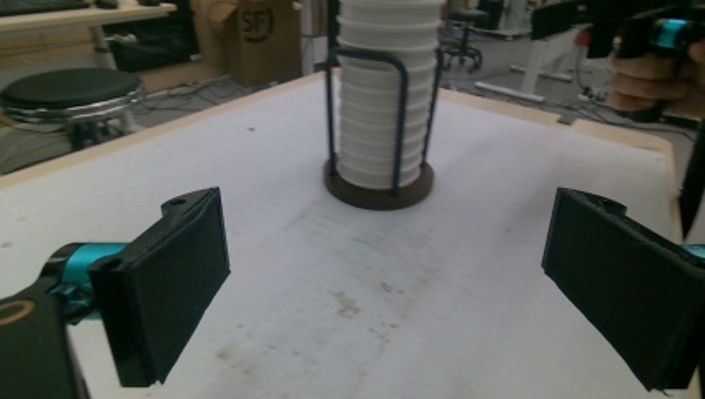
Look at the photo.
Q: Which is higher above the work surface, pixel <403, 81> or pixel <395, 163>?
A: Pixel <403, 81> is higher.
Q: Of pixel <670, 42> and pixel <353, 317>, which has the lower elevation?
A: It's pixel <353, 317>.
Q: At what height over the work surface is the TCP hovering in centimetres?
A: I'd estimate 11.5 cm.
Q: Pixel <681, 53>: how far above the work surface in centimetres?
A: Its height is 13.0 cm.
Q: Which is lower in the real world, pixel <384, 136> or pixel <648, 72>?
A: Pixel <384, 136> is lower.
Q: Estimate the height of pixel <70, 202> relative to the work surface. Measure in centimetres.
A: Its height is 0.0 cm.
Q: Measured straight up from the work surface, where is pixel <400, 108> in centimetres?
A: Its height is 9.1 cm.
